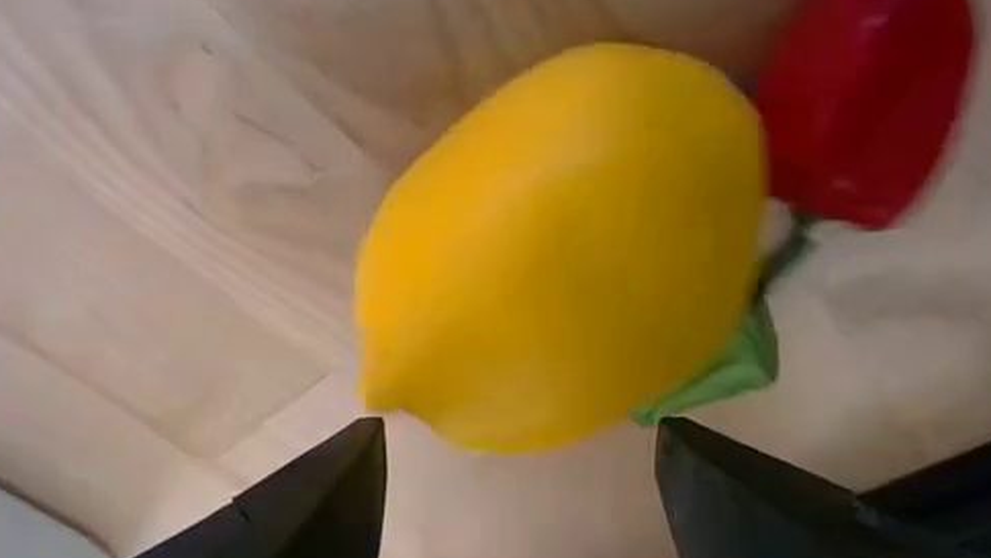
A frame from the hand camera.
> After a quarter turn clockwise of the image, which of the yellow lemon or the red pepper near (865, 76) lies closer to the left edge?
the yellow lemon
> To slide the yellow lemon horizontally in the image until it touches the red pepper near (865, 76), which way does the yellow lemon move, left or right?
right
> In pixel coordinates where y counts downward from the top row, which of the yellow lemon or the red pepper near (865, 76) has the smaller y value?
the red pepper
> Turn the photo upside down with a half-turn. Is the yellow lemon then to the right or left of the red pepper near (865, 76)?
right
